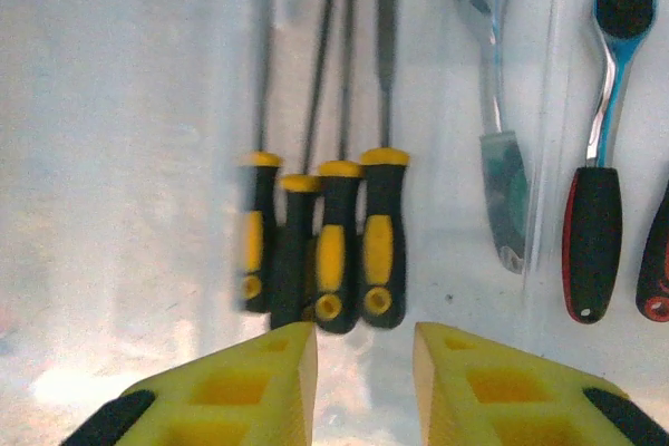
For the slowest grab of the silver ratchet wrench seen at [496, 167], should the gripper parked at the right or left edge of the picture be used? Answer: Left
If the red-and-black-handled ratchet seen at [601, 235] and the silver ratchet wrench seen at [496, 167] traded places, would the silver ratchet wrench seen at [496, 167] end up to the right or left of the red-and-black-handled ratchet seen at [601, 235]? Answer: Right
